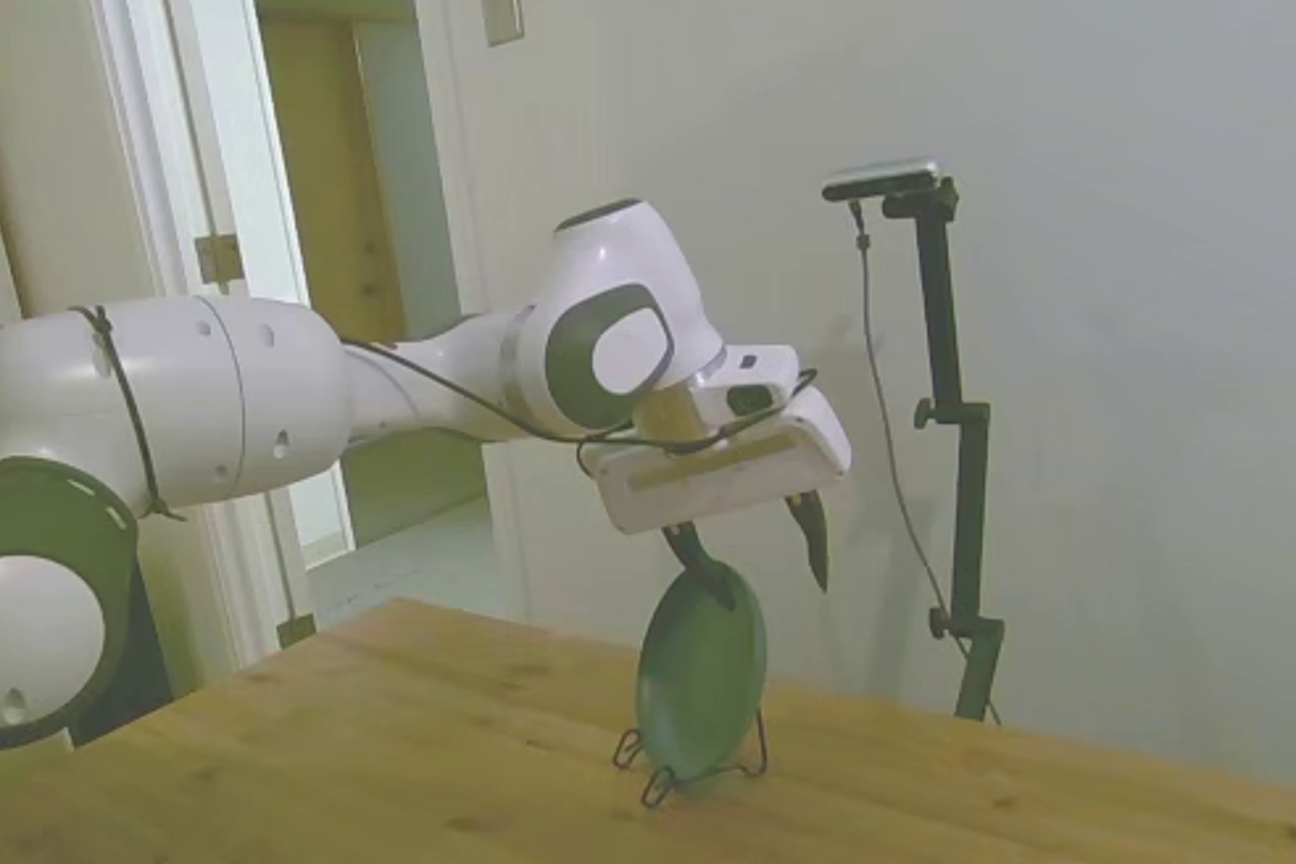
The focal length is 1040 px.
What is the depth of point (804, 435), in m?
0.753
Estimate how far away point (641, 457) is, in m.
0.809
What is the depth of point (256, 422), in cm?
51.3
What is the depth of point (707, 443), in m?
0.771
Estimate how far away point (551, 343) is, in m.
0.659
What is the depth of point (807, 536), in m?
0.806
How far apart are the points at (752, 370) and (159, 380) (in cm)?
42.0
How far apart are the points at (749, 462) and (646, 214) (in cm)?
20.0
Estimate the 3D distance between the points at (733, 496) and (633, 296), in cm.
19.8
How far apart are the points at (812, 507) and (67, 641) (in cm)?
54.7
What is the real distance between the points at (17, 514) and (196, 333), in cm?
13.1
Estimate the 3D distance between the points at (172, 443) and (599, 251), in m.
0.323
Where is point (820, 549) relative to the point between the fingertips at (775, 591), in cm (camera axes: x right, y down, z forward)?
2.4, -3.8, -4.8
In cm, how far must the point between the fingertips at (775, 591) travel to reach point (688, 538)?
8.7
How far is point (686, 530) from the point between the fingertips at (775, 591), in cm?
9.3
